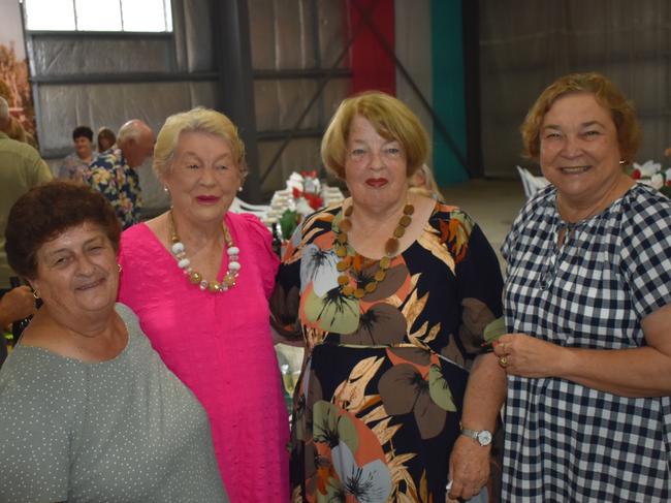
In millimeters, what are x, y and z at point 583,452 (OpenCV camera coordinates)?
(606, 491, 1745)

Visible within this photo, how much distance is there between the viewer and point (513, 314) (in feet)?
6.11

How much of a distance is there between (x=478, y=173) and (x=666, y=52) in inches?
172

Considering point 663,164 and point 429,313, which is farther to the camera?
point 663,164

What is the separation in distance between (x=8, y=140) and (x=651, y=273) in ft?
11.4

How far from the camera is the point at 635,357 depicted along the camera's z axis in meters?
1.62

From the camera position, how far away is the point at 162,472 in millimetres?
1607

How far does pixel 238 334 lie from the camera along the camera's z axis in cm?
211

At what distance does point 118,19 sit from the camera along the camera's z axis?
10.7 meters

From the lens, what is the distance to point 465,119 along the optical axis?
15.1 meters

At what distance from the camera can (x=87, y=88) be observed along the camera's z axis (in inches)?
410

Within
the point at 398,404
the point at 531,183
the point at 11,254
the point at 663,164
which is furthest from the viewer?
the point at 663,164

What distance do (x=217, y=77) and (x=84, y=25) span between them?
2229 mm

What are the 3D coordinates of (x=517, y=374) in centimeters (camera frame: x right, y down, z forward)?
(45, 30, 177)

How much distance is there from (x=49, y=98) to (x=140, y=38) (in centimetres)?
174

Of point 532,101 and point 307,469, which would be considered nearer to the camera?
point 307,469

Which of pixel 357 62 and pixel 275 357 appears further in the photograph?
pixel 357 62

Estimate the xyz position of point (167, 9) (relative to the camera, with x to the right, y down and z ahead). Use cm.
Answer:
(-261, -377, 1114)

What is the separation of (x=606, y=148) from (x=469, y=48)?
13.9m

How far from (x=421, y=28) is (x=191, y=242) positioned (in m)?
13.0

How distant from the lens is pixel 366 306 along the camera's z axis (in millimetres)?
1952

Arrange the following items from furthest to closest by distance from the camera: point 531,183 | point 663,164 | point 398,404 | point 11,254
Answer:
point 663,164 → point 531,183 → point 398,404 → point 11,254

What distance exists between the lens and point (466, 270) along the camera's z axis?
76.0 inches
